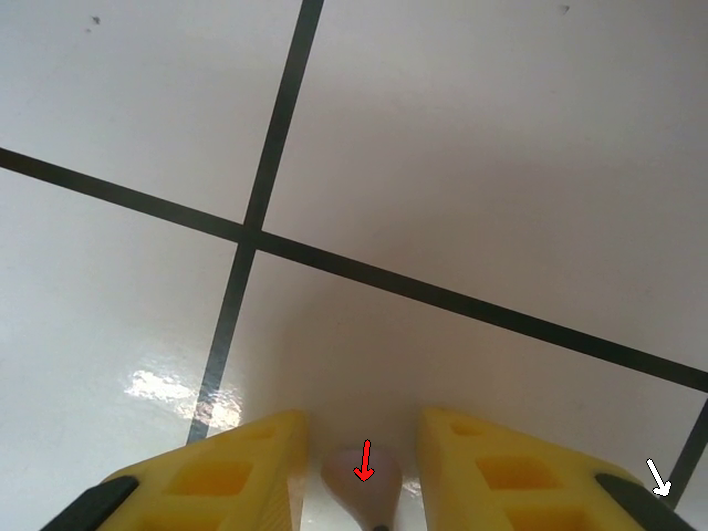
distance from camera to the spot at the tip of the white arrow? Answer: Looking through the camera, the spot at the tip of the white arrow is about 90 millimeters away.
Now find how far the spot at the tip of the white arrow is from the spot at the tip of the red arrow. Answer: The spot at the tip of the red arrow and the spot at the tip of the white arrow sit about 63 millimeters from each other.
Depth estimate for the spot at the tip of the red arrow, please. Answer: The spot at the tip of the red arrow appears at a camera distance of 88 millimeters.
